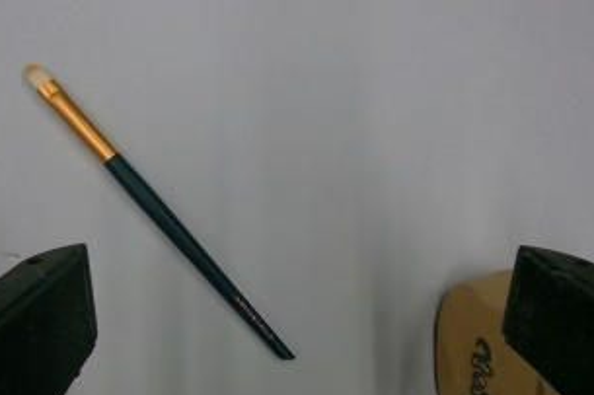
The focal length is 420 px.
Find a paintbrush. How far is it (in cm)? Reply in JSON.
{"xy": [162, 216], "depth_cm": 16.5}
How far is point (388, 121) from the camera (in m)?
0.200
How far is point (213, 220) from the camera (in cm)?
17.5
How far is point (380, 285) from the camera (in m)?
0.195
